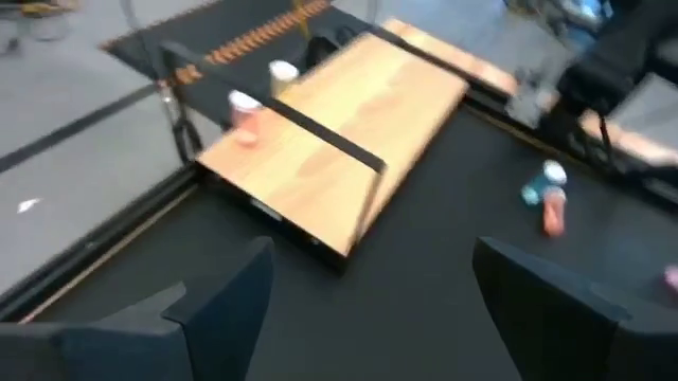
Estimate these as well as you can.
Turn the image upside down: which of the blue medicine bottle at 552,178 or the white cap at 283,70 would now appear lower?
=> The white cap.
If you're looking at the blue medicine bottle at 552,178 in the image and want to look at the white cap at 283,70 next, which way do you shift your gaze, right or left?
=> Left.
